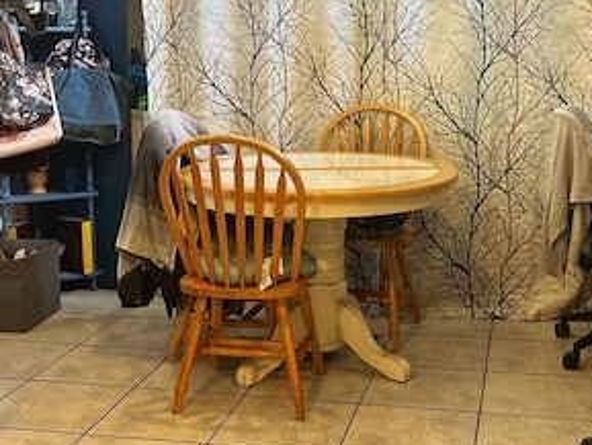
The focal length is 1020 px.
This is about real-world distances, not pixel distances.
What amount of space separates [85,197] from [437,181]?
196 cm

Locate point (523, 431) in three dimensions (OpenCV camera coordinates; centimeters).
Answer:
(70, 64, 317)

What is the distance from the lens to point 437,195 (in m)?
3.39

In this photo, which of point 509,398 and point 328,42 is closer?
point 509,398

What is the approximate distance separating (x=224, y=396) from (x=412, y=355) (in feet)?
2.60

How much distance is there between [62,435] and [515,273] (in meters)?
2.03

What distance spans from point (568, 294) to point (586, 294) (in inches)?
4.0

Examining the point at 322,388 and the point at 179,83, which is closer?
the point at 322,388

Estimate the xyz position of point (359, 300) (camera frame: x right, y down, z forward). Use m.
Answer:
(0.25, 0.31, 4.06)

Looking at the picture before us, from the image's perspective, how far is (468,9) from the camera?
13.4 ft

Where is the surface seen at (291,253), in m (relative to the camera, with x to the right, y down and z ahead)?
(-0.01, 0.10, 3.37)

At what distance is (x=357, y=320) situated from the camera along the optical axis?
3.66m

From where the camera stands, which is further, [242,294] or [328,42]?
[328,42]

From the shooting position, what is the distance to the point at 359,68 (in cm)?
425

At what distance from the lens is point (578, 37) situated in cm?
403

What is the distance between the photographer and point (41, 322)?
4328mm

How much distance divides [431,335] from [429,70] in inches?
42.6

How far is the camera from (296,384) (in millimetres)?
3270

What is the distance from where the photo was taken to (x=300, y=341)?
12.2 feet

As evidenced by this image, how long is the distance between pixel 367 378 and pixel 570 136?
1.14 meters

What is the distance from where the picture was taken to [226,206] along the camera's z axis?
328cm
